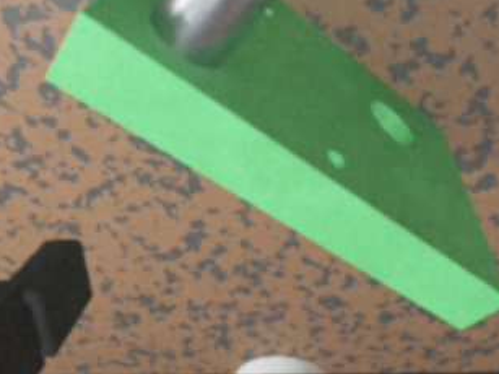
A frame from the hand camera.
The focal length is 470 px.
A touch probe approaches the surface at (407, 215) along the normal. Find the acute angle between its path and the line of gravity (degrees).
About 90°.

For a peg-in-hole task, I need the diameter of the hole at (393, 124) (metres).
About 0.028 m.

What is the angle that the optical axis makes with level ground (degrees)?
About 50°.

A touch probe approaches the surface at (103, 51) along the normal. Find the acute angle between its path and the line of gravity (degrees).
About 0°.

